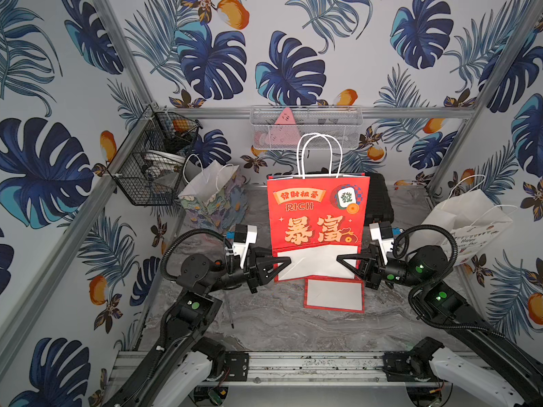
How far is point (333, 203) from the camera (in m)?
0.539
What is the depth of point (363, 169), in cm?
120.7
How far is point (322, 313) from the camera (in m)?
0.867
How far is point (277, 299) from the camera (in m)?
0.898
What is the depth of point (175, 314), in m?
0.523
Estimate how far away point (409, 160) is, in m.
1.158
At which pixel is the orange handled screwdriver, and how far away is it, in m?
(226, 295), 0.906 m
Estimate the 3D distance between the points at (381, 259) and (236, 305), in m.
0.546
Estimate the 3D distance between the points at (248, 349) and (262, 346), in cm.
4.6
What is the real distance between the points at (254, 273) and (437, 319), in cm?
39.8
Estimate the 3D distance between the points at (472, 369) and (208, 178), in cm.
96.1
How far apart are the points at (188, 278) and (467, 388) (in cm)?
65.0
